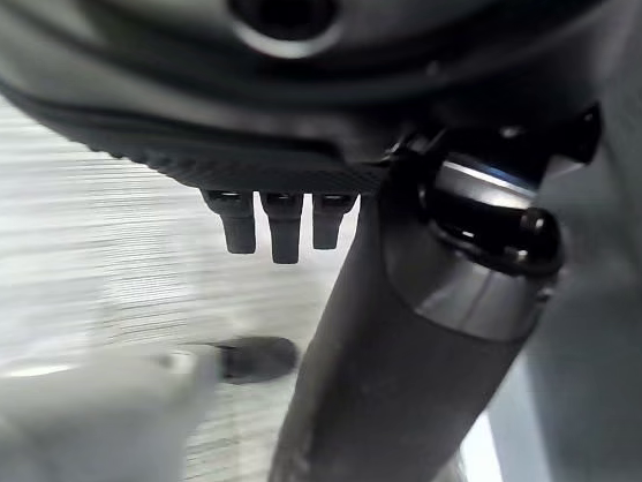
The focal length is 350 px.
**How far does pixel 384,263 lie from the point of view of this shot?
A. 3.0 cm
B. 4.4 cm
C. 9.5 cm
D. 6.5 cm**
D

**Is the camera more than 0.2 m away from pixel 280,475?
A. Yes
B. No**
B

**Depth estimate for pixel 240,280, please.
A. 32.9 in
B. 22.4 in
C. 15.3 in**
B

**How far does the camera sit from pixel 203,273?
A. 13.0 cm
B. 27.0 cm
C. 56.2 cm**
C

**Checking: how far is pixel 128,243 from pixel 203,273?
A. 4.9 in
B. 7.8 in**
A

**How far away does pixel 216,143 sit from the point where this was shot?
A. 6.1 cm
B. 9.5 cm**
A

